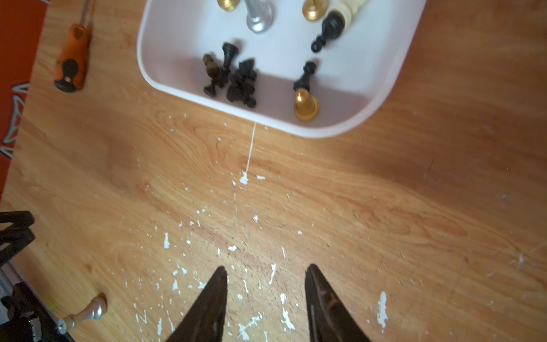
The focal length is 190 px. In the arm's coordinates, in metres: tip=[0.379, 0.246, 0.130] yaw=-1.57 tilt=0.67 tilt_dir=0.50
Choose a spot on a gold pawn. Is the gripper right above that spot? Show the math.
Gold pawn: pixel (306, 106)
Spot straight below the gripper: (306, 232)
Error right in the picture ≈ 0.006 m
Error up in the picture ≈ 0.113 m
Picture right, in the arm's axes = (cos(yaw), sin(yaw)) = (cos(-1.57), sin(-1.57)) = (0.001, -1.000)
Picture up, in the arm's axes = (-sin(yaw), cos(yaw)) = (1.000, 0.001)
Move = error right × picture right + error up × picture up = 0.006 × (0.001, -1.000) + 0.113 × (1.000, 0.001) = (0.113, -0.006) m
Goal = tip + move = (0.379, 0.246) + (0.113, -0.006) = (0.492, 0.240) m
Distance to move = √(0.113² + (-0.006)²) = 0.113 m
Lined up (within 0.02 m)? 0.113 ≥ 0.02, so no
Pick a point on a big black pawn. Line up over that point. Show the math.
Big black pawn: pixel (230, 50)
Spot straight below the gripper: (306, 232)
Error right in the picture ≈ -0.079 m
Error up in the picture ≈ 0.187 m
Picture right, in the arm's axes = (cos(yaw), sin(yaw)) = (cos(-1.57), sin(-1.57)) = (0.001, -1.000)
Picture up, in the arm's axes = (-sin(yaw), cos(yaw)) = (1.000, 0.001)
Move = error right × picture right + error up × picture up = -0.079 × (0.001, -1.000) + 0.187 × (1.000, 0.001) = (0.187, 0.079) m
Goal = tip + move = (0.379, 0.246) + (0.187, 0.079) = (0.566, 0.325) m
Distance to move = √(0.187² + 0.079²) = 0.203 m
Lined up already (within 0.02 m)? 0.203 ≥ 0.02, so no
